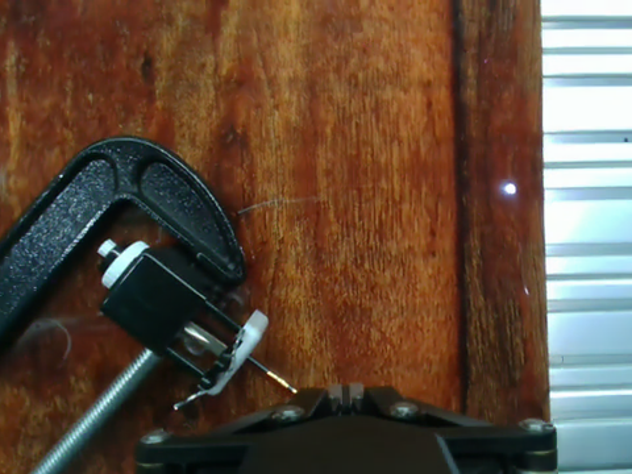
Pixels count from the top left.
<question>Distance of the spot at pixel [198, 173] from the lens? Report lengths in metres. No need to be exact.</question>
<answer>0.41 m</answer>
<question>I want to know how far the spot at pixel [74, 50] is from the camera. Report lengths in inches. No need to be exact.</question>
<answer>16 in</answer>
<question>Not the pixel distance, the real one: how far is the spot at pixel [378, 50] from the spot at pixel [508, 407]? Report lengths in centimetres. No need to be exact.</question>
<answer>26 cm</answer>
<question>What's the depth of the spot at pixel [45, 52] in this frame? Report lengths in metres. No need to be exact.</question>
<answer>0.41 m</answer>
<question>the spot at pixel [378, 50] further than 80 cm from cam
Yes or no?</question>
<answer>no</answer>
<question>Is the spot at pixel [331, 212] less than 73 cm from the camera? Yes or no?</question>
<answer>yes</answer>
